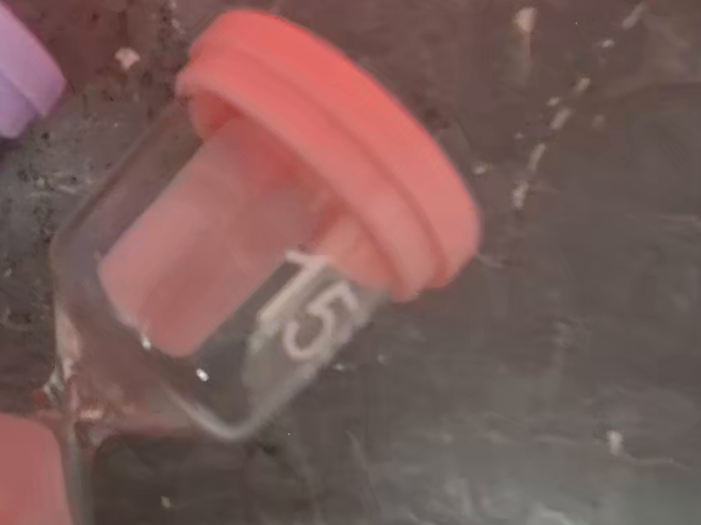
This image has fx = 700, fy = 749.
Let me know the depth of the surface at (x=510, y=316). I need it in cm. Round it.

14

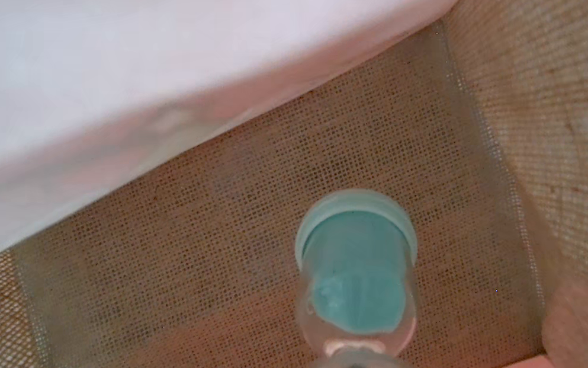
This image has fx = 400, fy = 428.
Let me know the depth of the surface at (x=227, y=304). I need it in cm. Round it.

21

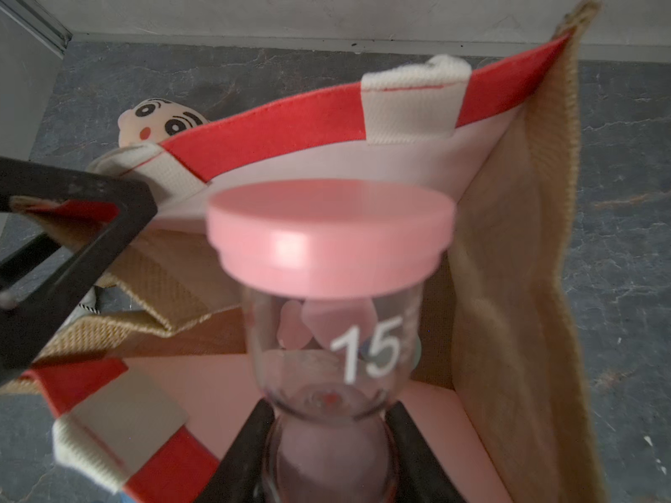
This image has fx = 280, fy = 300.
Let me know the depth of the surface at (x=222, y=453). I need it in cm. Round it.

14

